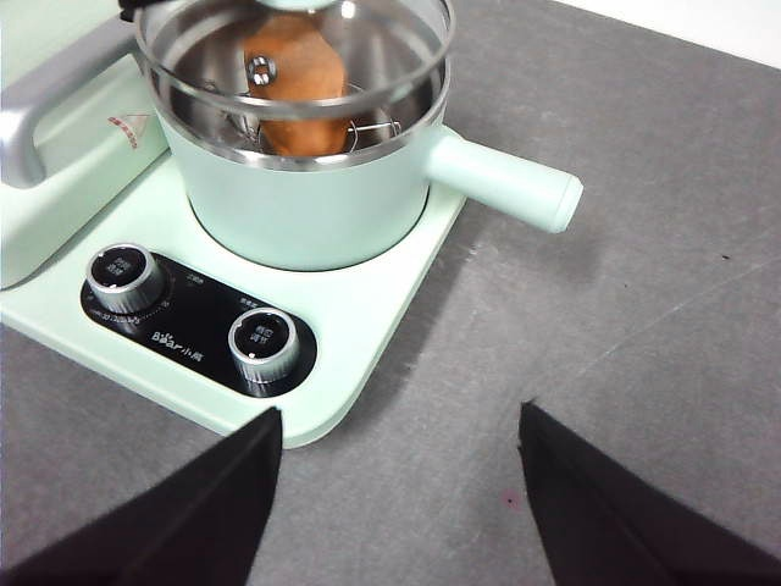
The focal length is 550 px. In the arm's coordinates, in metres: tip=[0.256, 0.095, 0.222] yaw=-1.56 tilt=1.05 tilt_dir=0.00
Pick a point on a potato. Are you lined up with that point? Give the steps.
Potato: at (299, 86)
Spot straight below the gripper: below the image
Error right in the image ≈ -0.051 m
Error up in the image ≈ 0.196 m
Image right, in the arm's axes = (cos(yaw), sin(yaw)) = (cos(-1.56), sin(-1.56)) = (0.011, -1.000)
Image up, in the arm's axes = (-sin(yaw), cos(yaw)) = (1.000, 0.011)
Move = error right * image right + error up * image up = -0.051 * (0.011, -1.000) + 0.196 * (1.000, 0.011) = (0.195, 0.053) m
Goal = tip + move = (0.256, 0.095) + (0.195, 0.053) = (0.451, 0.148) m
Distance to move = sqrt(0.195^2 + 0.053^2) = 0.202 m
Lined up (within 0.02 m)? 0.202 >= 0.02, so no
